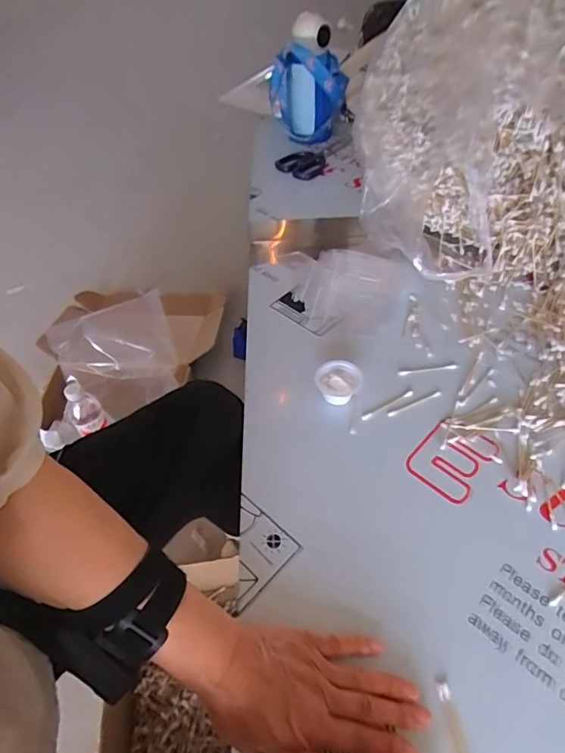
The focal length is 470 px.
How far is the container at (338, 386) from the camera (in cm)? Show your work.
Opposite edges: (314, 380), (362, 380)
Physical span ≈ 5.7 cm
Span in pixels = 362 − 314 = 48 px
Distance from the camera = focal length × physical span / span in pixels = 470 × 5.7 / 48 = 55.8 cm
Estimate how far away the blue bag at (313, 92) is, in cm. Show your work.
Opposite edges: (300, 43), (300, 143)
Physical span ≈ 20.3 cm
Span in pixels = 143 − 43 = 100 px
Distance from the camera = focal length × physical span / span in pixels = 470 × 20.3 / 100 = 95.4 cm
